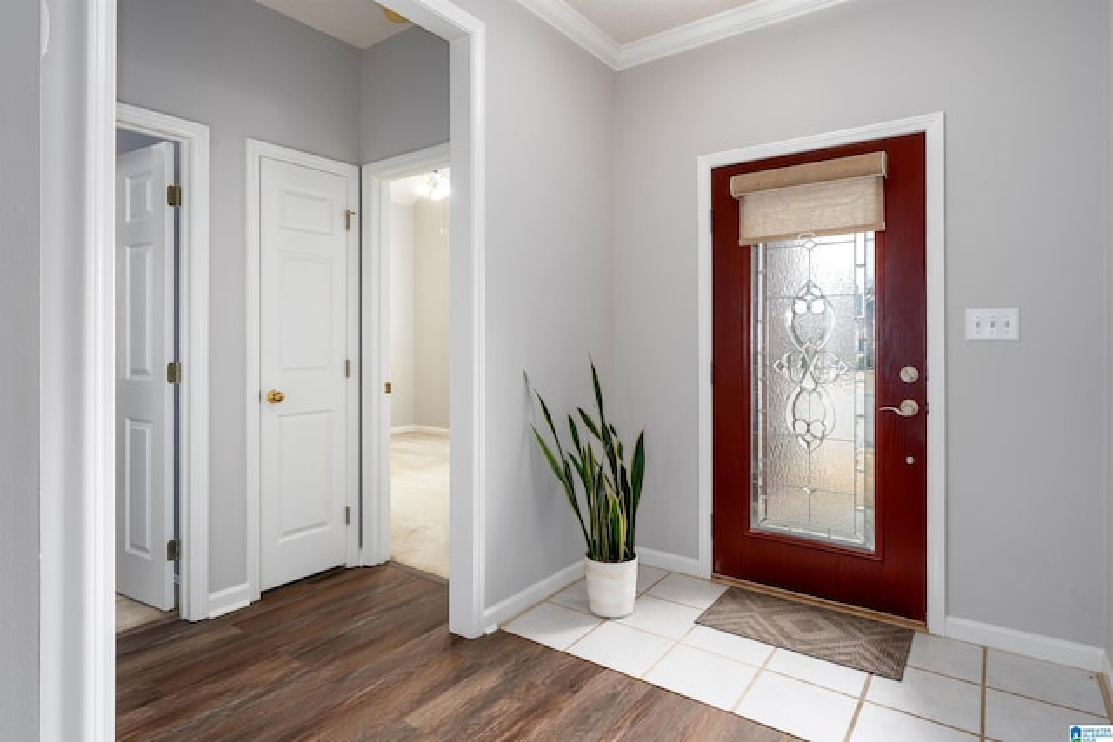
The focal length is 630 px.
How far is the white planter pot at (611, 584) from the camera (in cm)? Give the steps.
Endpoints: (611, 562), (611, 619)
Real size ≈ 23.5 cm
Size in pixels = 619 − 562 = 57 px
Distance = focal length × real size / size in pixels = 630 × 23.5 / 57 = 259.7 cm
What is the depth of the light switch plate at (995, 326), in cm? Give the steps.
Endpoints: (964, 324), (1019, 324)
Real size ≈ 20.6 cm
Size in pixels = 1019 − 964 = 55 px
Distance = focal length × real size / size in pixels = 630 × 20.6 / 55 = 236.0 cm
